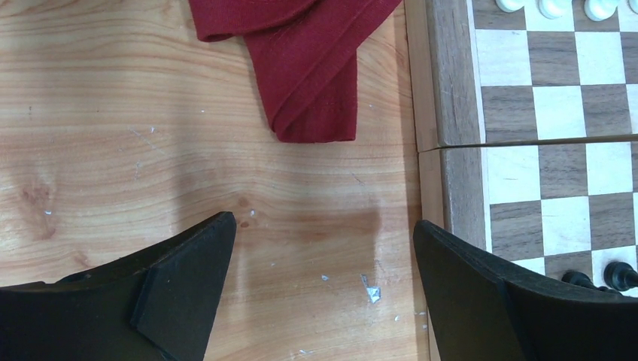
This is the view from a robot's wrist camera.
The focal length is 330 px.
Question: Which is closer to the gripper's fingertips, the checkered wooden chessboard located at [561, 189] or the black pawn located at [621, 276]?
Answer: I'd say the checkered wooden chessboard.

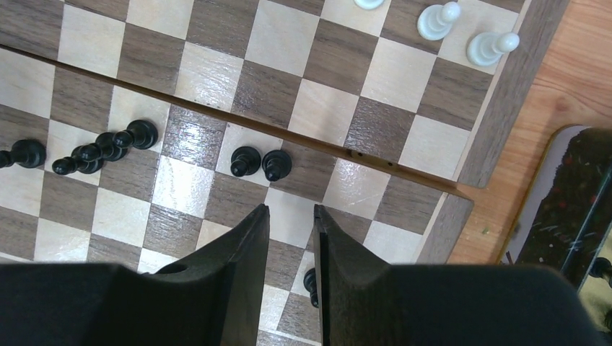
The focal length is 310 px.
Question: Which is closer to the gripper's fingertips, the black pawn located at [277, 158] or the checkered wooden chessboard located at [322, 68]?
Answer: I'd say the black pawn.

